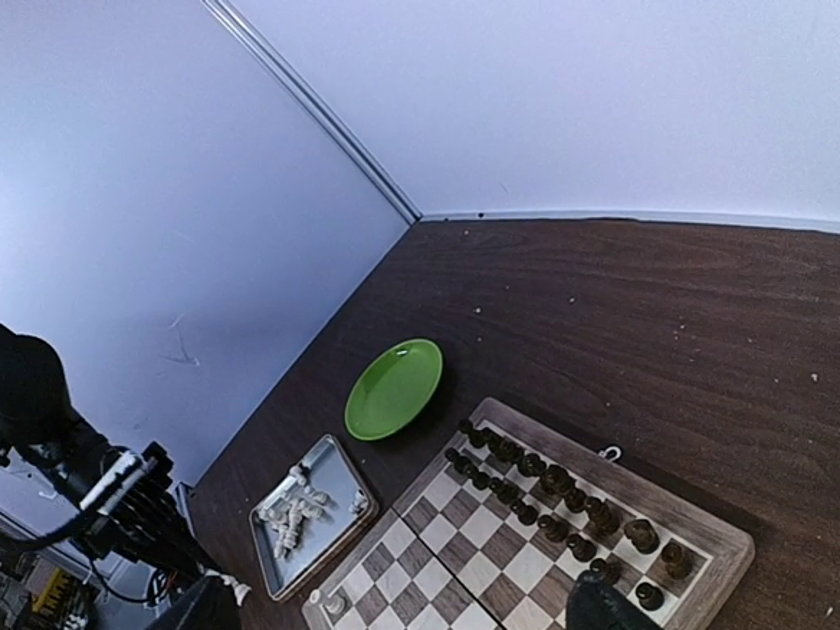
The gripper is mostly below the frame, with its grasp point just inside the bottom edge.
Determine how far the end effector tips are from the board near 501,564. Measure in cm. 28.1 cm
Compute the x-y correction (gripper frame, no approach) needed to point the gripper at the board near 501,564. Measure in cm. right by 8.0 cm; down by 20.2 cm
